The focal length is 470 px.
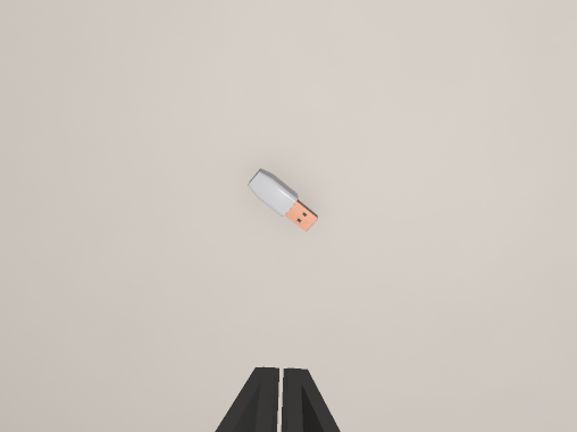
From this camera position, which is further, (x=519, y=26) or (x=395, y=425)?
(x=395, y=425)

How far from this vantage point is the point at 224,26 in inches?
7.32

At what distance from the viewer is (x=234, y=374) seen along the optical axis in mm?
235

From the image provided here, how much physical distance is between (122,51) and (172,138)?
0.128 feet

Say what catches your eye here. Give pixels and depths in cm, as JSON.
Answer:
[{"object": "plug", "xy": [282, 198], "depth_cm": 19.6}]

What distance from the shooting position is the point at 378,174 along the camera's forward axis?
0.20 m

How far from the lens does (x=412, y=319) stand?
22.3 centimetres

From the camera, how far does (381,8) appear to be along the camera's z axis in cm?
18.3

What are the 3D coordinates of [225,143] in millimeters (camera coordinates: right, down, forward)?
(-27, -31, 200)

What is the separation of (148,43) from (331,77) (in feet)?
0.24

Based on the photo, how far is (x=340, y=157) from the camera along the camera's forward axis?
201 mm

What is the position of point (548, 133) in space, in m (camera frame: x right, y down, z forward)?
(0.107, -0.034, 0.195)

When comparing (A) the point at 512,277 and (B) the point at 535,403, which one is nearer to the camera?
(A) the point at 512,277

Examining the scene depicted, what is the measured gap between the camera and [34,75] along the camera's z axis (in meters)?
0.19

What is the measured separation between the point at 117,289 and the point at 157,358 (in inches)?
1.60

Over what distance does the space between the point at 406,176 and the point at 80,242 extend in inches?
5.83

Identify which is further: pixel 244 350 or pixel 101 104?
pixel 244 350

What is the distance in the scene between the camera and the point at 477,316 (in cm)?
22.2
